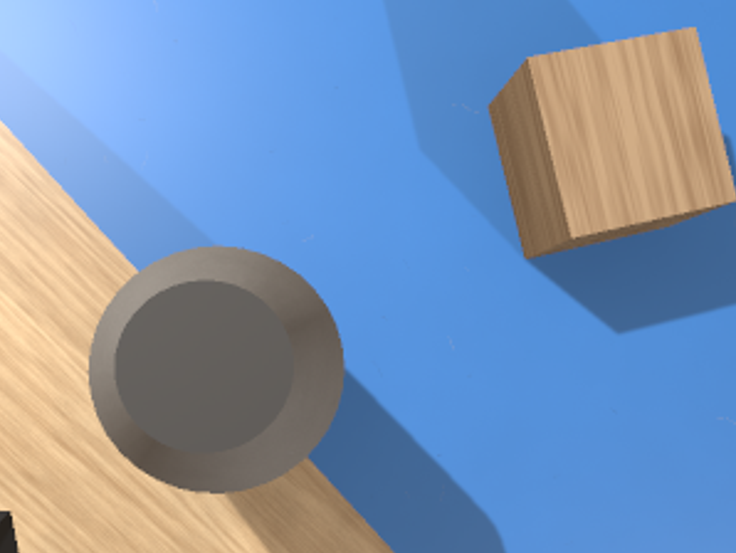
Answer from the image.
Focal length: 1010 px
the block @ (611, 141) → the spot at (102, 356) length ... 17cm
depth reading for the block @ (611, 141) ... 31cm
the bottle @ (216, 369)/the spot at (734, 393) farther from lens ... the spot at (734, 393)
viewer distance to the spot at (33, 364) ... 35cm
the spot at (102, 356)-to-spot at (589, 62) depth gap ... 10cm
